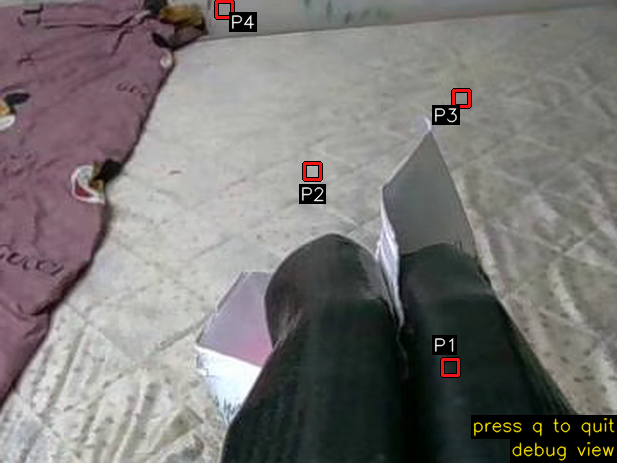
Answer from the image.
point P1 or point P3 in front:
point P1
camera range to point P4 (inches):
50.5
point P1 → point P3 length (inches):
37.7
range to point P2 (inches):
34.4
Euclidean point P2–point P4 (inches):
21.6
